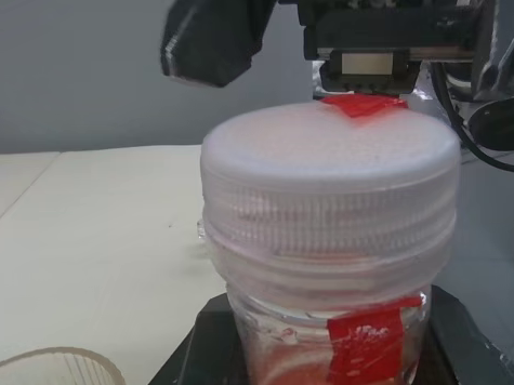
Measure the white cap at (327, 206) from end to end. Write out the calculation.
True size ~ 3.4 cm
Edge pixels: (205, 197), (455, 216)
Size in the image = sqrt((455 - 205)**2 + (216 - 197)**2) = 251 px
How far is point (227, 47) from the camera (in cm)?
10.9
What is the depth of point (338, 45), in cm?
13.7
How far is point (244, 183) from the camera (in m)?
0.054
